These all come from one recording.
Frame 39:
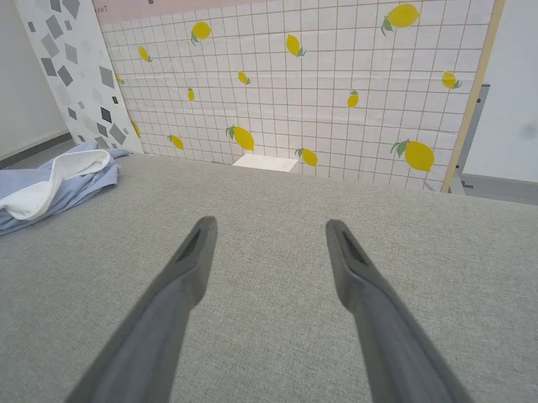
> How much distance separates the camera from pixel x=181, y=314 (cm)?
7.3 centimetres
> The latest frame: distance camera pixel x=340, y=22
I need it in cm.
72.2 centimetres
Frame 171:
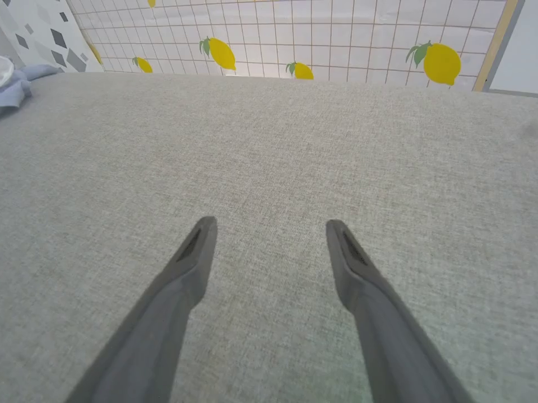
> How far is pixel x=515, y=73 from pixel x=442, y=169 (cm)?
88.5 centimetres
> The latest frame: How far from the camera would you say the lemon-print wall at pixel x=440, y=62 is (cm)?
63.8 centimetres
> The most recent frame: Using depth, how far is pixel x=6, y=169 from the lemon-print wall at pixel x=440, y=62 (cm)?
80.4 centimetres
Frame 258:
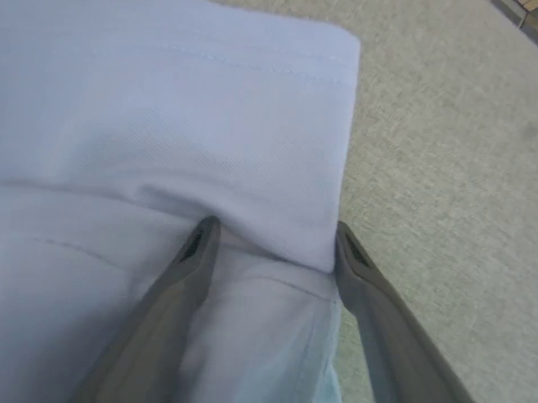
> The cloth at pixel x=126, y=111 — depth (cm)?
8.8 centimetres
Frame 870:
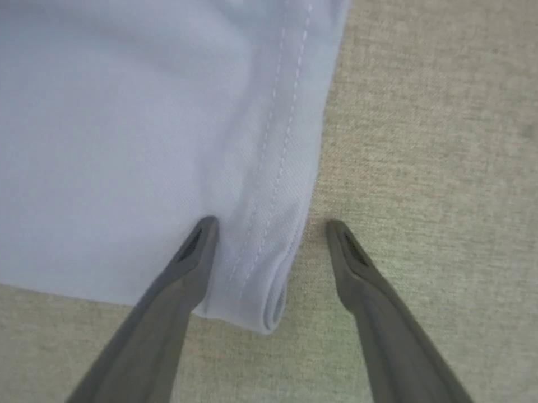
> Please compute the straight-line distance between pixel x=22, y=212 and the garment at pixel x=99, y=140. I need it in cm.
4.0 centimetres
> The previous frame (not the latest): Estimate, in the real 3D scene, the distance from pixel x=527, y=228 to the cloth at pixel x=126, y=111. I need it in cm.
16.6 centimetres
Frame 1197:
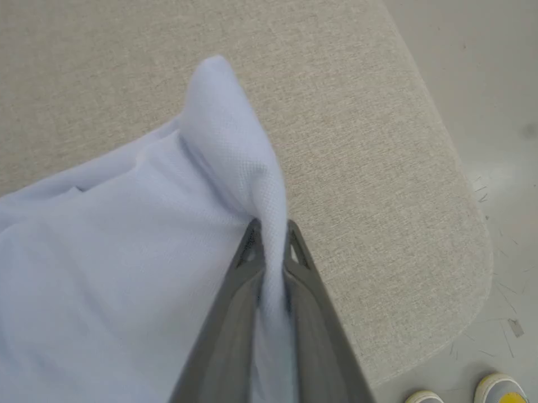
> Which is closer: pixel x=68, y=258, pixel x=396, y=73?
pixel x=68, y=258
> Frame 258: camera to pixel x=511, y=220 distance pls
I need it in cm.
11.7 centimetres
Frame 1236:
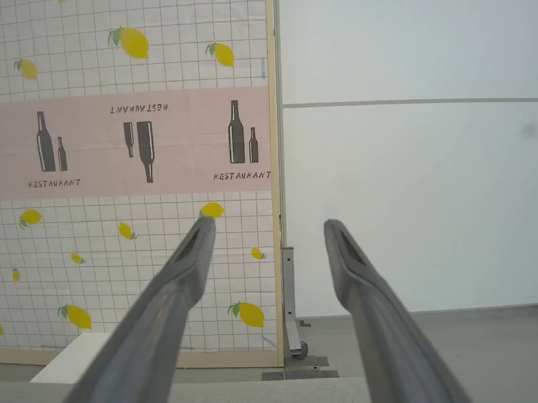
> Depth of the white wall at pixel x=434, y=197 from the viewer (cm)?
105.3 centimetres
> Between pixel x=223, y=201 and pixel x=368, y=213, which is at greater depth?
pixel x=368, y=213
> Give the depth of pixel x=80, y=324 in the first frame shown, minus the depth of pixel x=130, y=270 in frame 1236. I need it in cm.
-65.3 centimetres
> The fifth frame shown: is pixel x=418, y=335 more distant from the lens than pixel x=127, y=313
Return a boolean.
true
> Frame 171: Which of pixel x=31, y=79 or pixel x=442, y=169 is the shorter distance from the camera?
pixel x=442, y=169
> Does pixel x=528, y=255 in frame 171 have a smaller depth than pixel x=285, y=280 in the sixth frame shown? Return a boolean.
true
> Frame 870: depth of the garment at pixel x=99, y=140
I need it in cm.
9.3 centimetres
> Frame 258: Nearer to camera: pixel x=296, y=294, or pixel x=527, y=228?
pixel x=296, y=294
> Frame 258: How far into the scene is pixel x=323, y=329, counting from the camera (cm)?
9.8 centimetres
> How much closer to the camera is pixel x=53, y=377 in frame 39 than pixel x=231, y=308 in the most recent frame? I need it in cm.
70.6 centimetres
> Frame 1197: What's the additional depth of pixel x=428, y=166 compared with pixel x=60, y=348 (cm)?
5.7 centimetres
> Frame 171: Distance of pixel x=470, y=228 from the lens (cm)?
13.2 centimetres
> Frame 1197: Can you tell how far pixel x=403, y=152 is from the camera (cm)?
20.6 centimetres
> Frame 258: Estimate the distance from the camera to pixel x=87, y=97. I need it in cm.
8.7 centimetres
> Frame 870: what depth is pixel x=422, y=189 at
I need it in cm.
9.8 centimetres
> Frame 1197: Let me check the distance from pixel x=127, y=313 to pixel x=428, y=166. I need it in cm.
22.4 centimetres
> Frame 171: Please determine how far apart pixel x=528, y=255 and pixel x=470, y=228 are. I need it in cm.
2.4 centimetres
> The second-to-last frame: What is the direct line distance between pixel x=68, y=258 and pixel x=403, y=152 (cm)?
23.1 centimetres
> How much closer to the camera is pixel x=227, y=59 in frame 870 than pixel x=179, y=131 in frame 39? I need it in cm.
106.9 centimetres
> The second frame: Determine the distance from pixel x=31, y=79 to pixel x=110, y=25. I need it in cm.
66.7 centimetres
